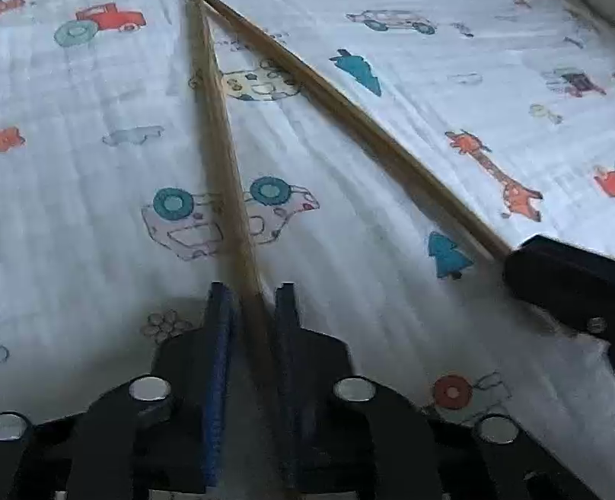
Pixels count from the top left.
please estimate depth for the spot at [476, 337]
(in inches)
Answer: It's 5.5 in away.
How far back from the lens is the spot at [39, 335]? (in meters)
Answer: It's 0.112 m away.
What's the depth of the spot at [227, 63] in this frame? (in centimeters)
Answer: It's 18.9 cm away.
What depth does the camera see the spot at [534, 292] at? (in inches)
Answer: Its depth is about 5.5 in.
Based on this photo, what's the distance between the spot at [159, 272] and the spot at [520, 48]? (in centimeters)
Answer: They're about 25.7 cm apart.
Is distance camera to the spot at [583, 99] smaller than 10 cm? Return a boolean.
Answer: False
